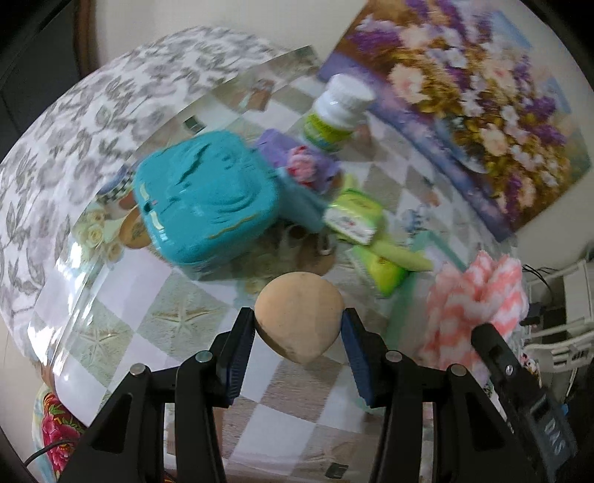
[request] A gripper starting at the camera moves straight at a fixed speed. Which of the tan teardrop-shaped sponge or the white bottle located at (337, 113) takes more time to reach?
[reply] the white bottle
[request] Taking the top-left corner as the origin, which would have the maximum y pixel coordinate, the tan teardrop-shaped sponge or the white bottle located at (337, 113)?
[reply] the tan teardrop-shaped sponge
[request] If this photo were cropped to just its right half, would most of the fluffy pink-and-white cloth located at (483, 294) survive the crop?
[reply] yes
